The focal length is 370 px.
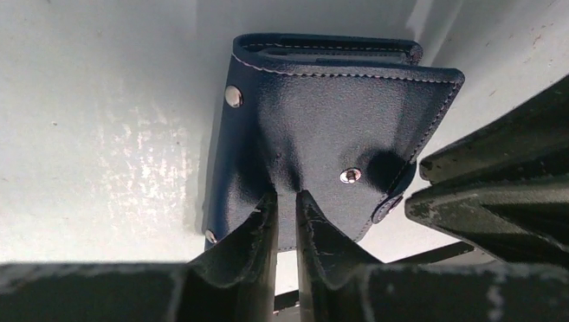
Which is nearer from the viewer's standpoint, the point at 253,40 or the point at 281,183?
the point at 253,40

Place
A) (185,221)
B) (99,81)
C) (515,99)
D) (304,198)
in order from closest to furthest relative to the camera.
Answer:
(99,81), (304,198), (185,221), (515,99)

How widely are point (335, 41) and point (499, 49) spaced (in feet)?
0.273

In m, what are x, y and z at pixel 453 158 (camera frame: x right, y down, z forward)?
(0.071, -0.001, 0.156)

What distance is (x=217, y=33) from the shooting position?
4.12 inches

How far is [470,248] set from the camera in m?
0.338

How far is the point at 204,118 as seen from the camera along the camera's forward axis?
0.409ft

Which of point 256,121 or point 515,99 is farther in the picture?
point 515,99

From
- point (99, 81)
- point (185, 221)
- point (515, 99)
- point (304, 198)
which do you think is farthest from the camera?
point (515, 99)

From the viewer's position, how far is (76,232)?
0.464 ft

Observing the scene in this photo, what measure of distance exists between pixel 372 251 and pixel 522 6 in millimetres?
174

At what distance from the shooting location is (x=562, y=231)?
11.7cm

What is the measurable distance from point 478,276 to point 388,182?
5.12 inches

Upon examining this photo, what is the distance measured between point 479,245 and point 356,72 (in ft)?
0.283

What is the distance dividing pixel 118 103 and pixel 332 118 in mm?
66

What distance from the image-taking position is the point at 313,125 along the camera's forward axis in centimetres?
12.3

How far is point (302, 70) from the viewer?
105mm

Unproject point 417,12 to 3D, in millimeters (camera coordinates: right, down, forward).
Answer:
(45, -51, 124)

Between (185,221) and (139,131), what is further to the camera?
(185,221)

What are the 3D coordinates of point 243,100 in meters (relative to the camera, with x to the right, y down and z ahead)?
(-0.012, -0.018, 0.109)

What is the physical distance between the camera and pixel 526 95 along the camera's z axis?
188 mm

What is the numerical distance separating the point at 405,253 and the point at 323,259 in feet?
0.756

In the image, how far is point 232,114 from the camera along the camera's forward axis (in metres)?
0.113
